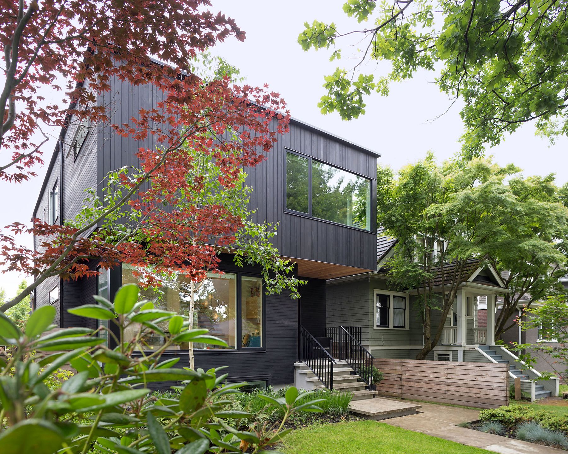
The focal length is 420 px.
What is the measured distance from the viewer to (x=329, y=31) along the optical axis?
5.49 metres

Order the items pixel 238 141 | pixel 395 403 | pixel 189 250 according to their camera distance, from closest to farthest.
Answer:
pixel 189 250 → pixel 238 141 → pixel 395 403

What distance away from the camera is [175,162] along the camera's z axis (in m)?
5.66

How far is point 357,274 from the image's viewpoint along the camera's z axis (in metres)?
13.2

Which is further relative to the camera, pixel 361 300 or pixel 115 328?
pixel 361 300

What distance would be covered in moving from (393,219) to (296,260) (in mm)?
4274

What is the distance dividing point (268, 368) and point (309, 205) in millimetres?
4219

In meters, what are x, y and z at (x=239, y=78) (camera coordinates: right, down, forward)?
(-0.96, -3.19, 9.04)

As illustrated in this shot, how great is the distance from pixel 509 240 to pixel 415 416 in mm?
6501

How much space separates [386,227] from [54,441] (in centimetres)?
1391

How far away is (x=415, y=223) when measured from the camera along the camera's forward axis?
44.7 feet

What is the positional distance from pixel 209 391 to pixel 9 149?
476 centimetres

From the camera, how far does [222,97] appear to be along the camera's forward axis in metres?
5.18

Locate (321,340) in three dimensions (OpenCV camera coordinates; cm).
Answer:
(102, 311, 1149)

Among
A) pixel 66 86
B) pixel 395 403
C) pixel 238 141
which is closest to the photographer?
pixel 66 86

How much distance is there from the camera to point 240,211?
7.21m

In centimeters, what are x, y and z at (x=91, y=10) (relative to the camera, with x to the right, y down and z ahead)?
(-177, -200, 389)

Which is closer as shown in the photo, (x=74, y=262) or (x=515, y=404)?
(x=74, y=262)

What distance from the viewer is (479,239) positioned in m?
12.3

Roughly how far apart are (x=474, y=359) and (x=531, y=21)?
11.9 metres

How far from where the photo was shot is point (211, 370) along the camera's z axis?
1250 mm

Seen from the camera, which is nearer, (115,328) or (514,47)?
(514,47)

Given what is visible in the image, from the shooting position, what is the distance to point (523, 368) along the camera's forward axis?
8555 mm
